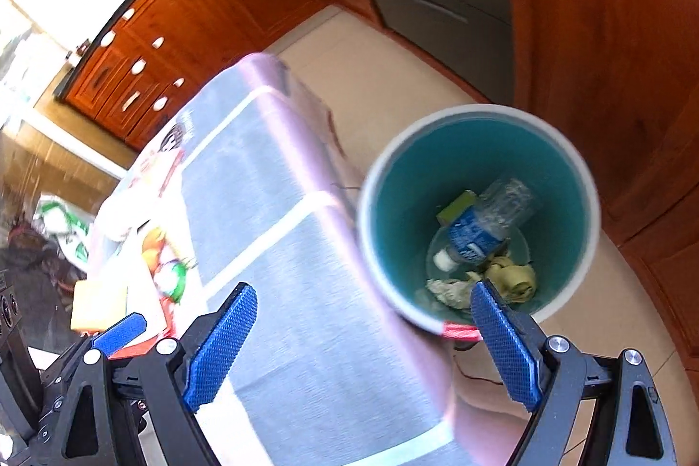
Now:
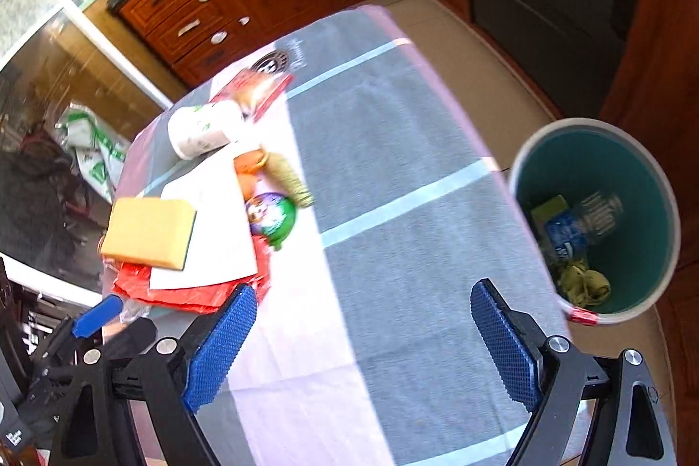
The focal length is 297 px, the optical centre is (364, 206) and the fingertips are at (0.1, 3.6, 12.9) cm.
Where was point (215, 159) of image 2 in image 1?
[128, 241]
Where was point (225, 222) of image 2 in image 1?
[142, 291]
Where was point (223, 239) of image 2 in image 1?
[143, 304]
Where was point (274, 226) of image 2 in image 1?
[172, 289]
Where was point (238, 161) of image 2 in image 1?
[146, 239]
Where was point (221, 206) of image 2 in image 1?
[137, 279]
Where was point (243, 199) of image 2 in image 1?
[149, 271]
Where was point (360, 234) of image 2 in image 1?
[224, 286]
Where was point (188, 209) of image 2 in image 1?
[119, 285]
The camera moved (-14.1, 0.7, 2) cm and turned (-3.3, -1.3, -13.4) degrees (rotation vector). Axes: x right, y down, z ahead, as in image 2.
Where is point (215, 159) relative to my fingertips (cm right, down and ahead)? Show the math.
Same point in image 1: (128, 241)
Lens distortion: too large to triangulate
Depth ≈ 27.7 cm
Right of the camera ≈ -15.4 cm
Down from the camera ≈ -4.9 cm
Offset = (right, down, depth) - fingertips = (-15.4, -4.9, 27.7) - (0.1, 3.6, 12.9) = (-15.5, -8.5, 14.8) cm
Between the fingers? no
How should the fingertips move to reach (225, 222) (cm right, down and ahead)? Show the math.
Same point in image 1: (142, 291)
Lens distortion: too large to triangulate
Depth ≈ 26.3 cm
Right of the camera ≈ -13.3 cm
Down from the camera ≈ 1.6 cm
Offset = (right, down, depth) - fingertips = (-13.3, 1.6, 26.3) - (0.1, 3.6, 12.9) = (-13.4, -2.0, 13.4) cm
Between the fingers? no
